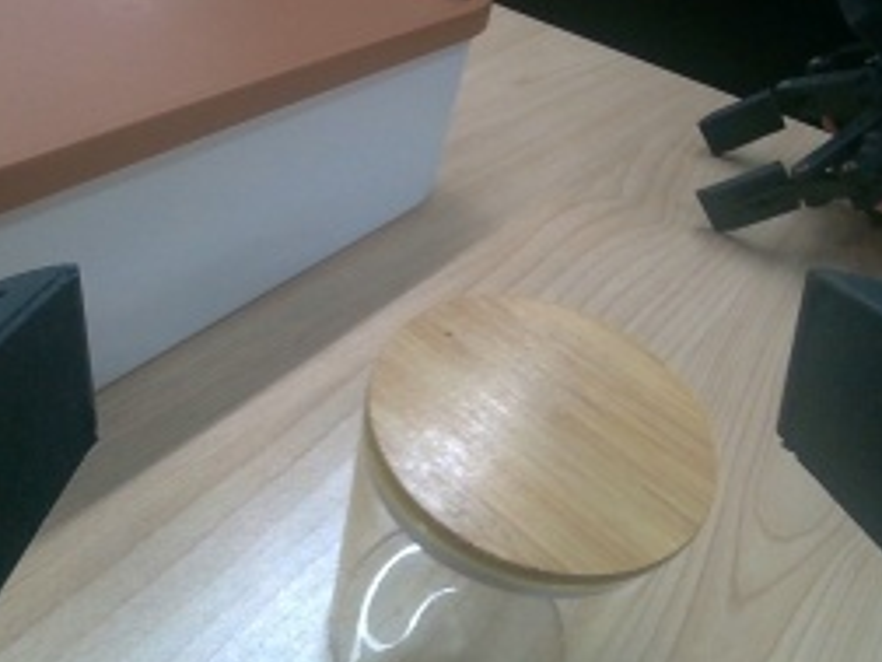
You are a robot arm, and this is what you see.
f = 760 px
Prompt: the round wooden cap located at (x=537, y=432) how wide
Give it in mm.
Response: A gripper closing on the round wooden cap located at (x=537, y=432) needs an opening of about 65 mm.

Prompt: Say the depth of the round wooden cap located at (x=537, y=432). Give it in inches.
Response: The round wooden cap located at (x=537, y=432) appears at a camera distance of 5.6 in.

